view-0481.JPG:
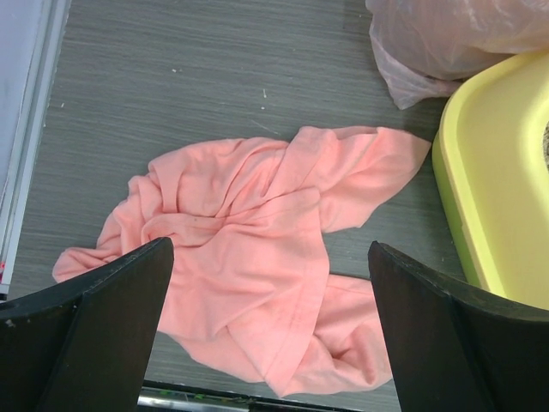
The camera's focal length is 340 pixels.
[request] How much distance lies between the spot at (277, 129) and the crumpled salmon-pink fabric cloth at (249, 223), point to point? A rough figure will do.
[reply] 12 centimetres.
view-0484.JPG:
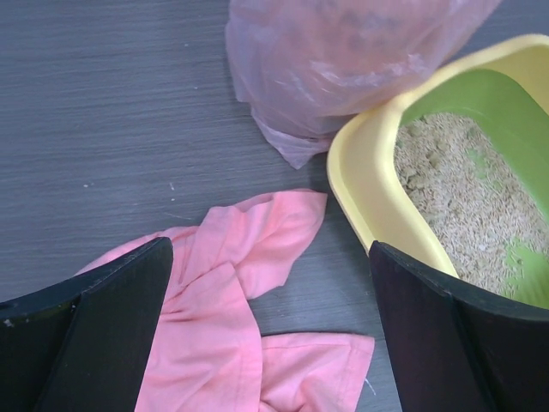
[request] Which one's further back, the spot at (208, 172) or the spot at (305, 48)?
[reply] The spot at (208, 172).
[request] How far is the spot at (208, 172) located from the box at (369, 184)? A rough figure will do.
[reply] 21 centimetres.
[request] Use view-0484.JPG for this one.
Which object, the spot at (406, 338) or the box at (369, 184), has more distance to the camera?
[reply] The box at (369, 184).
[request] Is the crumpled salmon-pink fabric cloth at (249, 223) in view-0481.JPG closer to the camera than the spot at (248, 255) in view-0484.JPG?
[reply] Yes.
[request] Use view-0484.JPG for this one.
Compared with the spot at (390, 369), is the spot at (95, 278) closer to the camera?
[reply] Yes.
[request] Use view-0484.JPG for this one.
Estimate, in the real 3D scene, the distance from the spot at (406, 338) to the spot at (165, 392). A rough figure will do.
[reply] 30 centimetres.
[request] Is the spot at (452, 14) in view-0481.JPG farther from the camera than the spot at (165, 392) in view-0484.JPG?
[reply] No.
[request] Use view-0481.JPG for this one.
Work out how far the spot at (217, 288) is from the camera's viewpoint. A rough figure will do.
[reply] 33 centimetres.
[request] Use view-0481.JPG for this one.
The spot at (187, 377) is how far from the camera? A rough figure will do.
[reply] 36 centimetres.
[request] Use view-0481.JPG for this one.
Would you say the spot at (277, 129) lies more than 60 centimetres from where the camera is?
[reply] No.
